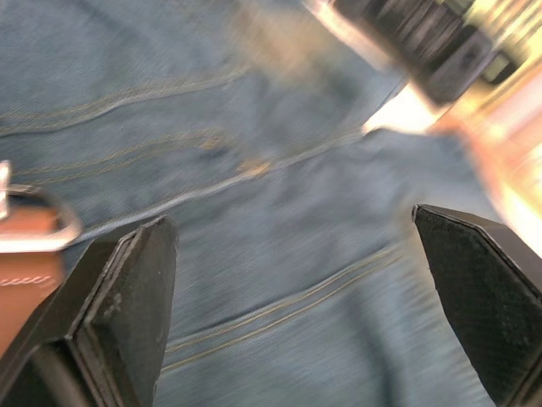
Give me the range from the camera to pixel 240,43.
About 29.8 centimetres

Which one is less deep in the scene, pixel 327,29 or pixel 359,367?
Pixel 359,367

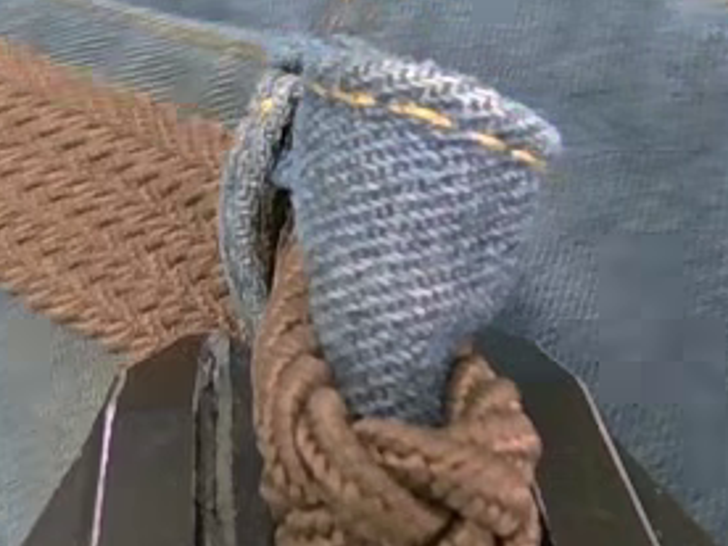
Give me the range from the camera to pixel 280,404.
About 6.7 centimetres

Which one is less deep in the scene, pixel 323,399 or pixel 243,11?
Pixel 323,399

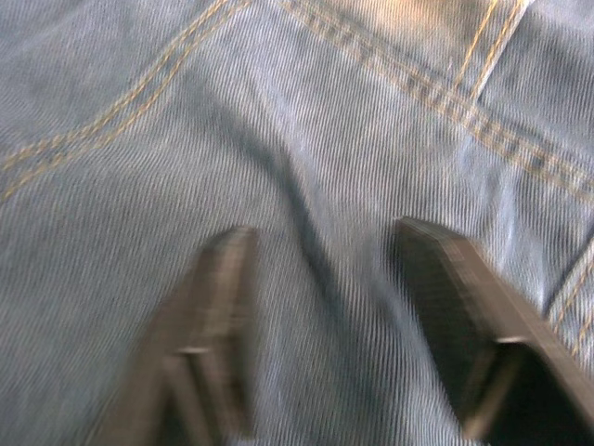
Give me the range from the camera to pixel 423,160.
About 11.8 centimetres

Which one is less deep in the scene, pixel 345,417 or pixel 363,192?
Pixel 345,417

